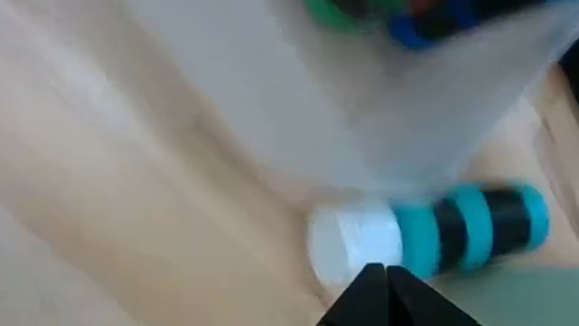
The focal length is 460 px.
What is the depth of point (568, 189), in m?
0.261
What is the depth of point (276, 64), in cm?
16.0
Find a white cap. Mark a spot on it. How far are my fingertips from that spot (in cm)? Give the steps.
Where the fingertips would meet: at (387, 284), depth ≈ 10.9 cm
White cap: at (353, 230), depth ≈ 15.7 cm
Forward = object depth - fingertip depth = 15.7 - 10.9 = 4.8 cm
Right of the fingertips ≈ -0.7 cm
Down from the fingertips ≈ -1.0 cm
Total distance = √(forward² + right² + down²) = √(4.8² + (-0.7)² + (-1.0)²) = 5.0 cm
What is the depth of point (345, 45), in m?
0.176
